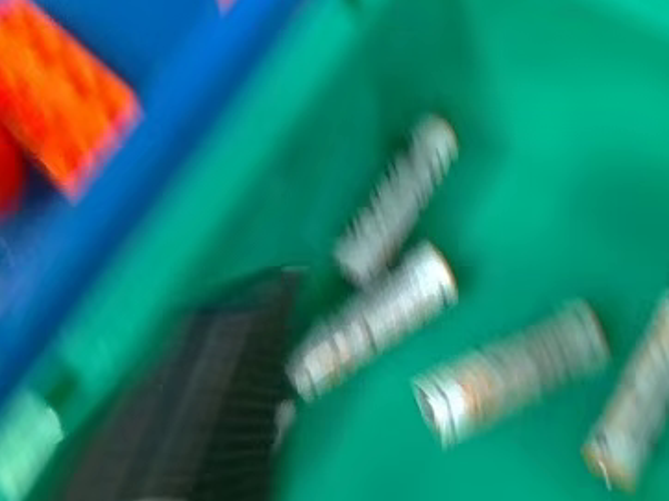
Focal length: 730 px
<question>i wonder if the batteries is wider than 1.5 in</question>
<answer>No.</answer>
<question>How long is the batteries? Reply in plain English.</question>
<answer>2 in, roughly.</answer>
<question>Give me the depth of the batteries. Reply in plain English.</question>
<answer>Somewhere near 7 in.</answer>
